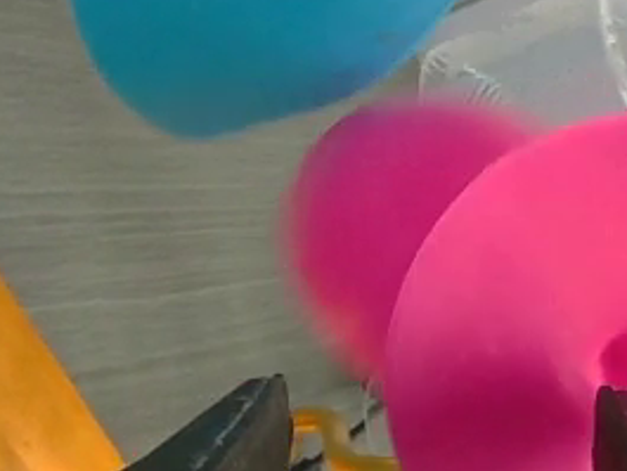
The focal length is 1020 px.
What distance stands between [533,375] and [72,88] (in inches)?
17.10

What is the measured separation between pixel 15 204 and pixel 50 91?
0.068 metres

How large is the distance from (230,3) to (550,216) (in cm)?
14.4

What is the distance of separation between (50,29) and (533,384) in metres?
0.445

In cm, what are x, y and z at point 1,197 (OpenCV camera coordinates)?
(-13.9, -1.7, 48.8)

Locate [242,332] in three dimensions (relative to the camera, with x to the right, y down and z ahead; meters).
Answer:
(-0.038, 0.056, 0.590)

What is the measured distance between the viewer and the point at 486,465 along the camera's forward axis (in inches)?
5.67

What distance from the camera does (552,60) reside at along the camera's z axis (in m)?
0.325

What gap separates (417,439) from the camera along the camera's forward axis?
14.5cm

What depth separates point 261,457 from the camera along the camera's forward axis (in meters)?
0.125

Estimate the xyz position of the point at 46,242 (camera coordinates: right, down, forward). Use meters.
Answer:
(-0.123, 0.004, 0.500)

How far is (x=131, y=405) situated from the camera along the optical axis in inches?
20.17

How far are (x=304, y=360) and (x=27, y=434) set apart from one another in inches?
8.74

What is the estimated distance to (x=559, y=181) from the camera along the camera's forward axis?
144 millimetres

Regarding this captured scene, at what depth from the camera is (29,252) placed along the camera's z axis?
0.492 meters

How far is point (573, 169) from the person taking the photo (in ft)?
0.472

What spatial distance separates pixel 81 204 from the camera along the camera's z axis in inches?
20.62

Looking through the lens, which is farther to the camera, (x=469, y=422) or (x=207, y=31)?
(x=207, y=31)

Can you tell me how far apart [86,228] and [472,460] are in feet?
1.321
